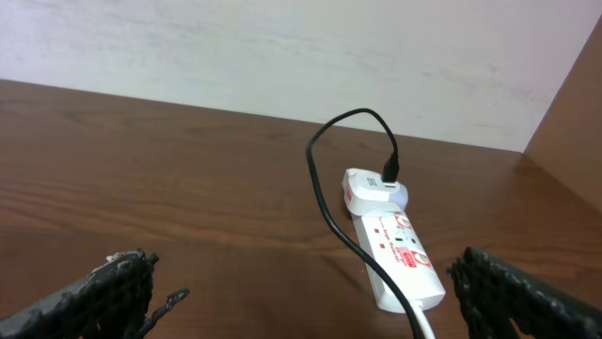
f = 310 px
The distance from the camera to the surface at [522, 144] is 0.676 metres.
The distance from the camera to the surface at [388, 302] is 0.276 metres.
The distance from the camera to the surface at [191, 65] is 0.557 metres.
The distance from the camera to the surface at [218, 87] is 0.580 metres.
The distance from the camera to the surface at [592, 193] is 0.527 metres.
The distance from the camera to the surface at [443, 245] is 0.370 metres.
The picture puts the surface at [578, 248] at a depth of 0.416 metres.
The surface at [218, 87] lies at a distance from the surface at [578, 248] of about 0.620 metres.
